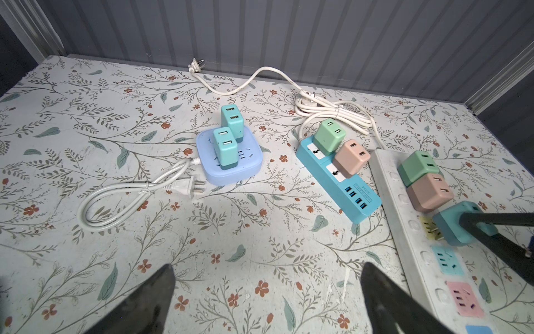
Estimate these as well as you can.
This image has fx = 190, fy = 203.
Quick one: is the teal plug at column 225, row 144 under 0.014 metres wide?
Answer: nope
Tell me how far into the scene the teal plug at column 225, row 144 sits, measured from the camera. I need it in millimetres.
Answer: 255 millimetres
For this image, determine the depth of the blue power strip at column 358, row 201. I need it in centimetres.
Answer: 29.3 centimetres
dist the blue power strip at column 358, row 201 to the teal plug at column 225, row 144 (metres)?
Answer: 0.218 metres
